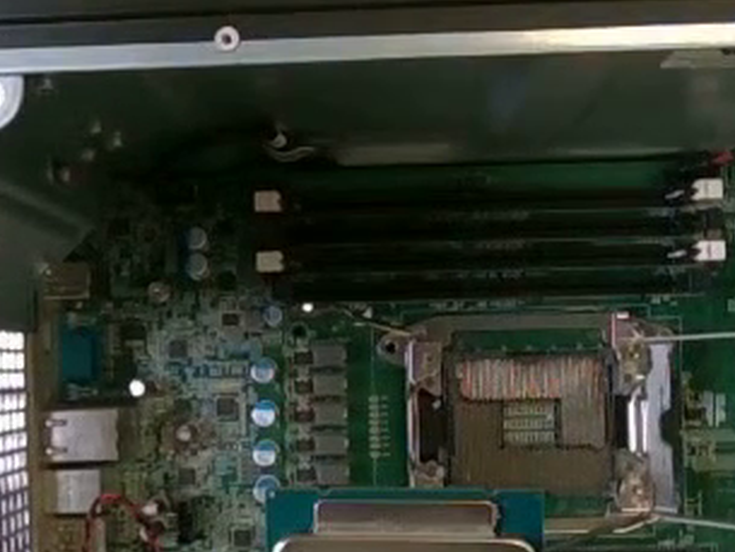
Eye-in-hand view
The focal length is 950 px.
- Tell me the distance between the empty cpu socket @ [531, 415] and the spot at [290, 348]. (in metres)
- 0.087 metres
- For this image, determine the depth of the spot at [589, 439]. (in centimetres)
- 32.6 centimetres
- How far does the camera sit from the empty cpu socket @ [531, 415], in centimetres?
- 32.8 centimetres
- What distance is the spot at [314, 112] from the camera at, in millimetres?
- 286 millimetres
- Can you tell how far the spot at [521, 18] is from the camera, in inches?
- 7.5 inches
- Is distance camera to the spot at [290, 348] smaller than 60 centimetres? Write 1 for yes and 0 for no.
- 1
